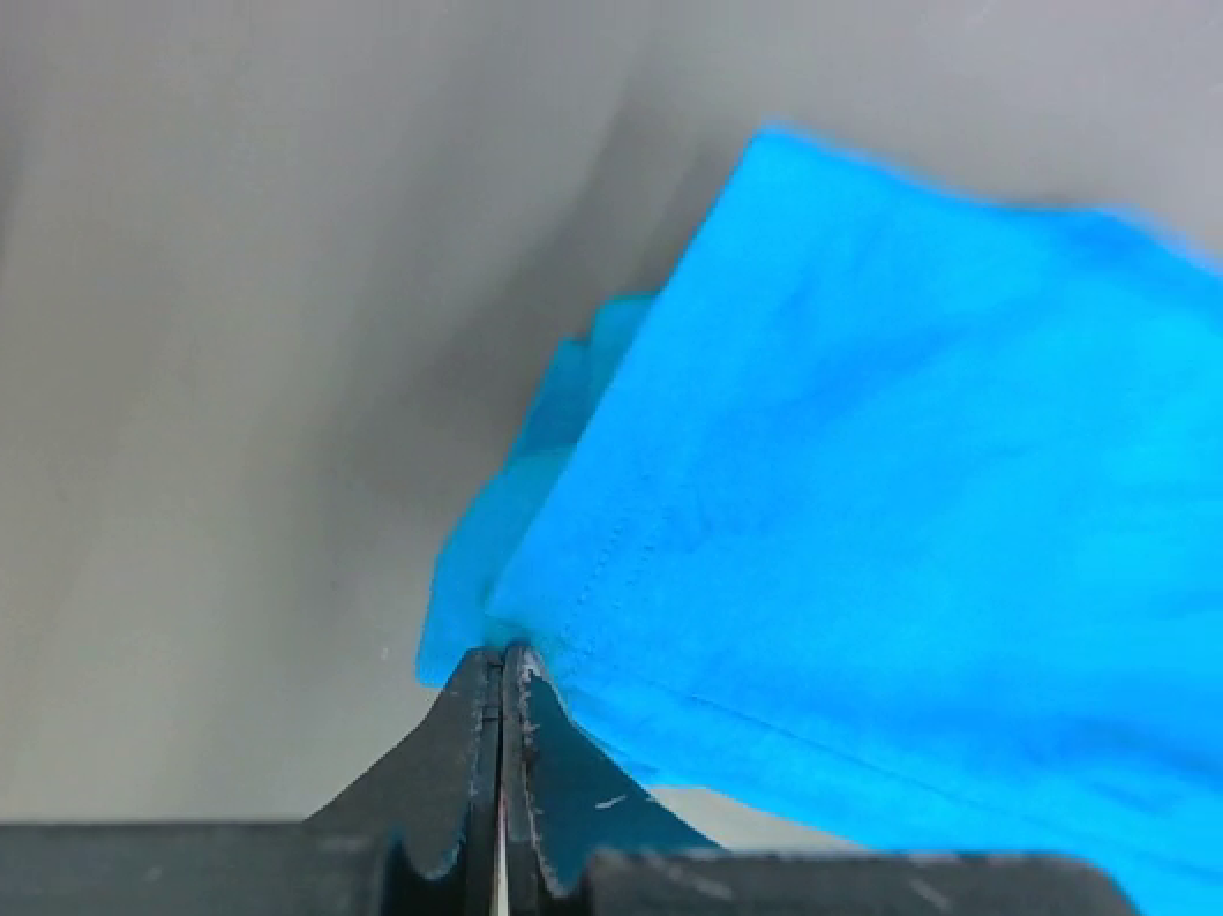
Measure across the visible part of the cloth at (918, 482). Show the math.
Real span ≈ 14.9 cm
Edge pixels: (810, 823), (1006, 207)
Span in pixels = √((1006 - 810)² + (823 - 207)²) = 646 px
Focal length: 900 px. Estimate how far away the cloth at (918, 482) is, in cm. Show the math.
Distance from the camera = focal length · real span / span in pixels = 900 · 14.9 / 646 = 20.8 cm
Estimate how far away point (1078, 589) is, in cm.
21.6
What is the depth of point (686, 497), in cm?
20.4
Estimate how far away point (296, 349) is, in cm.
21.0
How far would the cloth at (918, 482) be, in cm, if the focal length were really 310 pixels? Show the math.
Distance from the camera = focal length · real span / span in pixels = 310 · 14.9 / 646 = 7.2 cm
